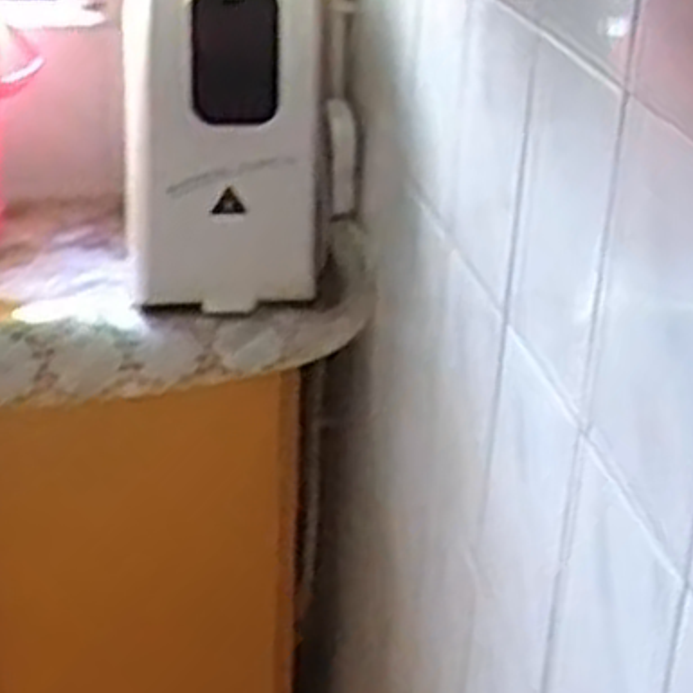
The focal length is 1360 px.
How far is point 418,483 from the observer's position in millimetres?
1134

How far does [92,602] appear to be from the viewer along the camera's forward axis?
1412 mm

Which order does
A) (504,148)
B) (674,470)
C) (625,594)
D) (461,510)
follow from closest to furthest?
(674,470)
(625,594)
(504,148)
(461,510)

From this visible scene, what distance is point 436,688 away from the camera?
108.1cm

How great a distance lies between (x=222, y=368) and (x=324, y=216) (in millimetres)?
179

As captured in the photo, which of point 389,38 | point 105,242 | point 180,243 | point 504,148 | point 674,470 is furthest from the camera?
point 105,242

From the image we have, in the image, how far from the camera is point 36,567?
4.534 feet

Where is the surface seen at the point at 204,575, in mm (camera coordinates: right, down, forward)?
(-147, 235, 1421)

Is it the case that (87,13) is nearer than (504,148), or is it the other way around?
(504,148)

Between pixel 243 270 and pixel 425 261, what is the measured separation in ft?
0.913

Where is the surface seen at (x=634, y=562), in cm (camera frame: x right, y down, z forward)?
(14.6, 10.9, 69.9)

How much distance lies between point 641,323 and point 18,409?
0.757 metres

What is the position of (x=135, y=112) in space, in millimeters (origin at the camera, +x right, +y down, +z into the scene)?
(-196, -217, 1248)

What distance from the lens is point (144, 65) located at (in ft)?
3.993

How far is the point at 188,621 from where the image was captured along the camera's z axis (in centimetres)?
144.4

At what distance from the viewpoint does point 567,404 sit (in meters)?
0.786

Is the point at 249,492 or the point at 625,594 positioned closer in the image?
the point at 625,594

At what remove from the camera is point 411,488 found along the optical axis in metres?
1.156

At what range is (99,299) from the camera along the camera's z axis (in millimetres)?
1383

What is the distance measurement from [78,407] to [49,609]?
0.796ft

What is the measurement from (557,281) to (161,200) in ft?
1.837

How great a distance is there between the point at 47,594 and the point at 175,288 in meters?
0.346

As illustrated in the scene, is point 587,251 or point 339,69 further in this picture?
point 339,69
